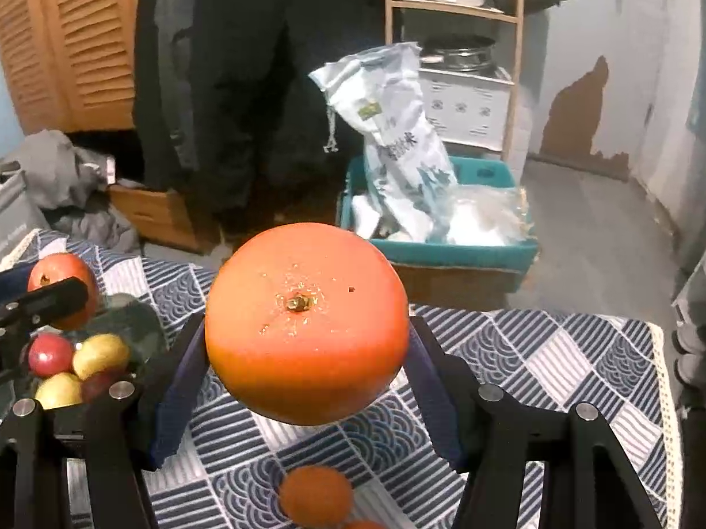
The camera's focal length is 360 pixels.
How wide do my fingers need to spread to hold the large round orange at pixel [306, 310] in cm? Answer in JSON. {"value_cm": 6.1}
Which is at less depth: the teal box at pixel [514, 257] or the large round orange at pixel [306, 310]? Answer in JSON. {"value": "large round orange"}
